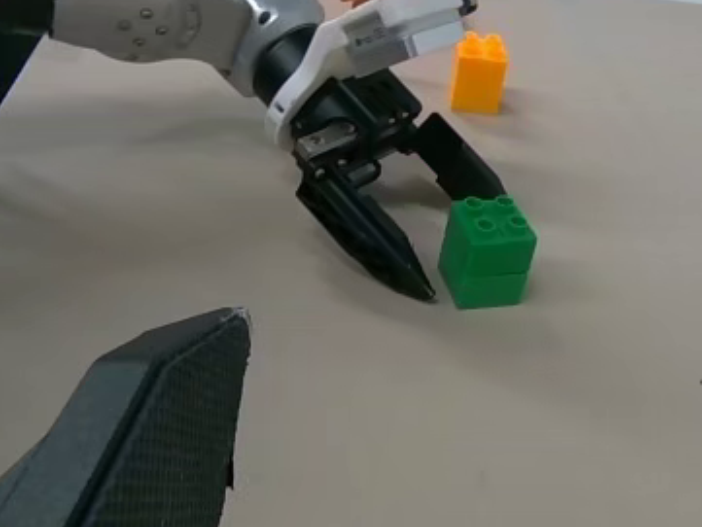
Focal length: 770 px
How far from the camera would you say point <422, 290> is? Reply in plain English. In camera coordinates, point <422, 290> has a depth of 334 mm.
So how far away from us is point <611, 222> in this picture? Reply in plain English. In camera coordinates, point <611, 222> has a depth of 398 mm.
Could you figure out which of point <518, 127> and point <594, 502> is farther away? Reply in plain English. As for point <518, 127> and point <594, 502>, the farther away is point <518, 127>.
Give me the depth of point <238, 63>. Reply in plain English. Seen from the camera, point <238, 63> lies at a depth of 377 mm.
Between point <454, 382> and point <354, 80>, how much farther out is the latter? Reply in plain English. Point <354, 80> sits deeper in the scene than point <454, 382>, by 46 mm.
